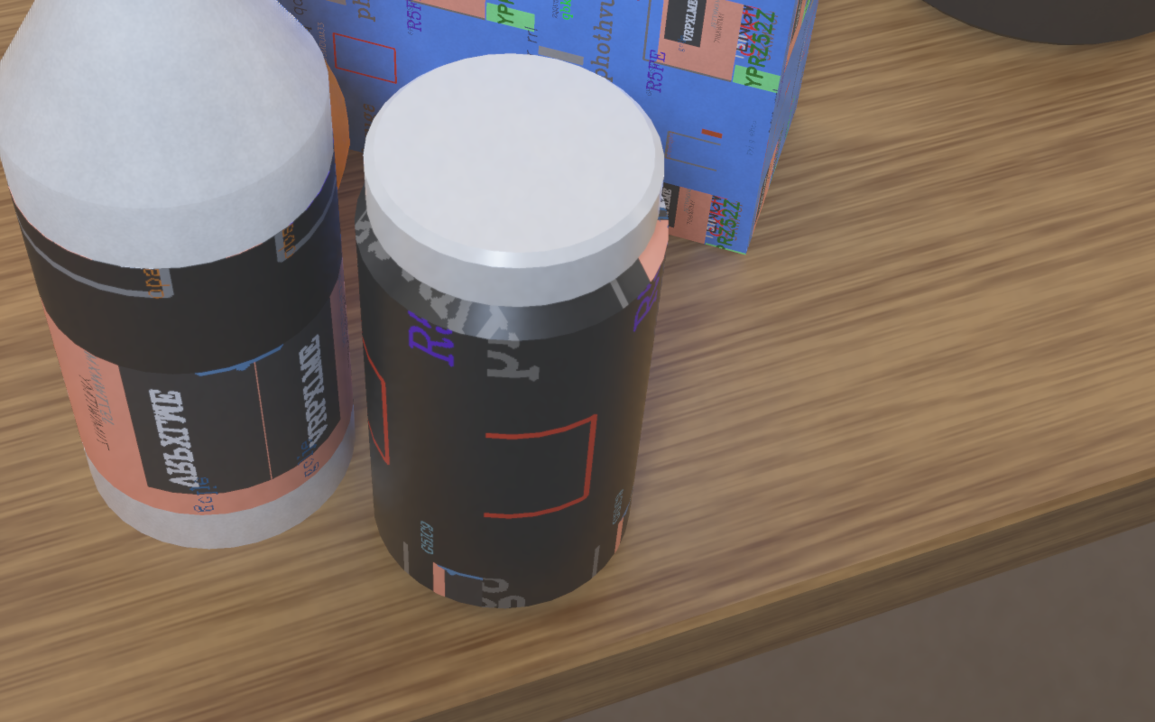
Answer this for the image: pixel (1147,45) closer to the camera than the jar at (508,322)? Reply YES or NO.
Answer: NO
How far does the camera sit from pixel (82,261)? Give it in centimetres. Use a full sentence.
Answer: The camera is separated from pixel (82,261) by 34.4 centimetres.
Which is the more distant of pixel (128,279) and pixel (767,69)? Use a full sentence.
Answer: Of pixel (128,279) and pixel (767,69), the camera is farther from pixel (767,69).
